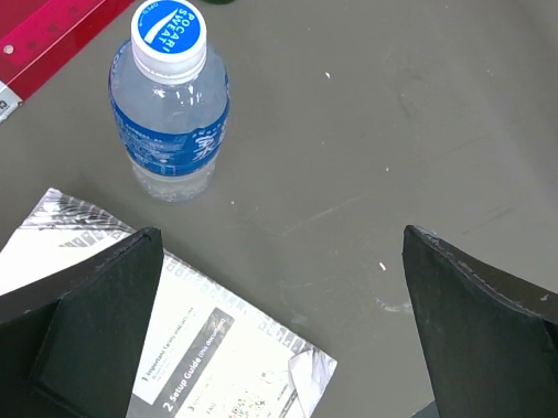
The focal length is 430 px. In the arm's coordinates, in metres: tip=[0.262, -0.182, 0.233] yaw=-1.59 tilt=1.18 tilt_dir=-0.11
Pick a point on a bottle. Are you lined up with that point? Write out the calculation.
Bottle: at (168, 78)
Going straight down, the gripper lands at: (230, 281)
Error right in the picture ~ -0.044 m
Error up in the picture ~ 0.068 m
Picture right, in the arm's axes = (cos(yaw), sin(yaw)) = (cos(-1.59), sin(-1.59)) = (-0.019, -1.000)
Picture up, in the arm's axes = (-sin(yaw), cos(yaw)) = (1.000, -0.019)
Move = error right * picture right + error up * picture up = -0.044 * (-0.019, -1.000) + 0.068 * (1.000, -0.019) = (0.069, 0.043) m
New position = tip + move = (0.262, -0.182) + (0.069, 0.043) = (0.331, -0.139) m
Distance to move = sqrt(0.069**2 + 0.043**2) = 0.081 m
Lined up (within 0.02 m)? 0.081 >= 0.02, so no
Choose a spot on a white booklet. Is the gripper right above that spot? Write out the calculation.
White booklet: at (226, 378)
Going straight down, the gripper lands at: (230, 281)
Error right in the picture ~ -0.002 m
Error up in the picture ~ -0.072 m
Picture right, in the arm's axes = (cos(yaw), sin(yaw)) = (cos(-1.59), sin(-1.59)) = (-0.019, -1.000)
Picture up, in the arm's axes = (-sin(yaw), cos(yaw)) = (1.000, -0.019)
Move = error right * picture right + error up * picture up = -0.002 * (-0.019, -1.000) + (-0.072) * (1.000, -0.019) = (-0.072, 0.003) m
New position = tip + move = (0.262, -0.182) + (-0.072, 0.003) = (0.190, -0.179) m
Distance to move = sqrt((-0.072)**2 + 0.003**2) = 0.072 m
Lined up (within 0.02 m)? 0.072 >= 0.02, so no
